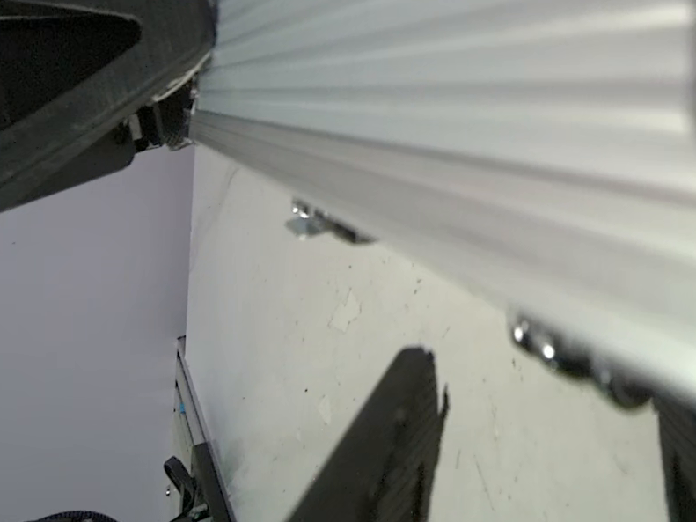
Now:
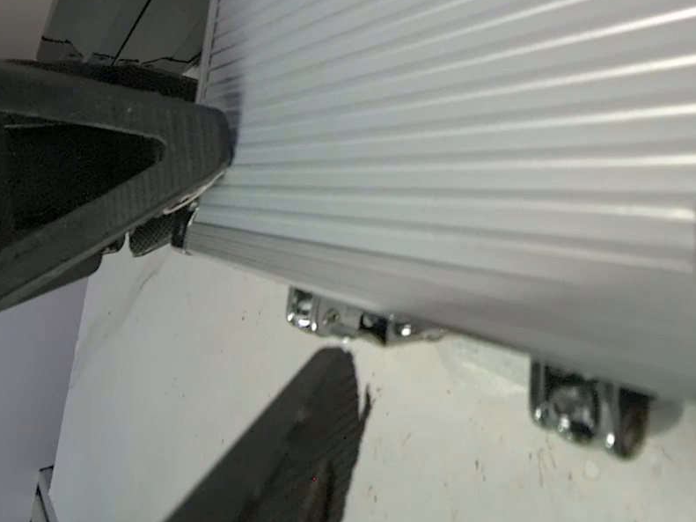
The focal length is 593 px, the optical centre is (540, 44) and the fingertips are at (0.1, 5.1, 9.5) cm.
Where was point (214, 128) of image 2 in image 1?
[191, 4]
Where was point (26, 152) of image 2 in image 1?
[16, 36]
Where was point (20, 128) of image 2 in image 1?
[19, 19]
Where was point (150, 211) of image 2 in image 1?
[138, 98]
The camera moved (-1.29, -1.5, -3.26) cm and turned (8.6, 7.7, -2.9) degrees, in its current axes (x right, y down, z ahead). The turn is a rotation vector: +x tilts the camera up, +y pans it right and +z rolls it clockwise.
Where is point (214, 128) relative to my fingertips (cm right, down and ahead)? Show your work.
Same point in image 1: (191, 4)
Lens distortion: small
Corrected for the turn = (191, 4) rotated by (-8.6, -7.7, 2.9) degrees = (75, 72)
Parallax in x = 75 - 214 = -139 px
Pixels from centre = 75 - 540 = -465 px
Depth = (focal length · move right - pixels from centre · move ahead) / parallax = (593 · (-1.29) - (-465) · (-3.26)) / (-139) = (-764.97 - 1515.9) / (-139) = -2280.87 / (-139) = 16.4 cm
Right of the camera ≈ -9.0 cm
Down from the camera ≈ 2.1 cm
Offset = (right, down, depth) - fingertips = (-9.0, 2.1, 16.4) - (0.1, 5.1, 9.5) = (-9.1, -3.0, 6.9) cm
If I closed now, would that point be between the fingertips? no
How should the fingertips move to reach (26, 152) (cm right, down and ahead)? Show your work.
Same point in image 1: (16, 36)
Lens distortion: small
Corrected for the turn = (16, 36) rotated by (-8.6, -7.7, 2.9) degrees = (-151, 98)
Parallax in x = -151 - 26 = -177 px
Pixels from centre = -151 - 540 = -691 px
Depth = (focal length · move right - pixels from centre · move ahead) / parallax = (593 · (-1.29) - (-691) · (-3.26)) / (-177) = (-764.97 - 2252.66) / (-177) = -3017.63 / (-177) = 17.0 cm
Right of the camera ≈ -14.8 cm
Down from the camera ≈ 2.9 cm
Offset = (right, down, depth) - fingertips = (-14.8, 2.9, 17.0) - (0.1, 5.1, 9.5) = (-14.9, -2.2, 7.5) cm
If I closed now, would that point be between the fingertips? no
